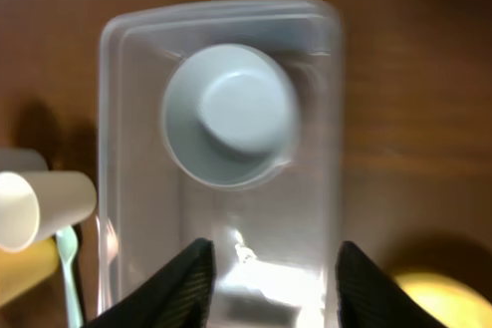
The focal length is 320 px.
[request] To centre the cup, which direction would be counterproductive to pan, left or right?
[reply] right
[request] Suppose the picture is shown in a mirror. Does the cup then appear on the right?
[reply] yes
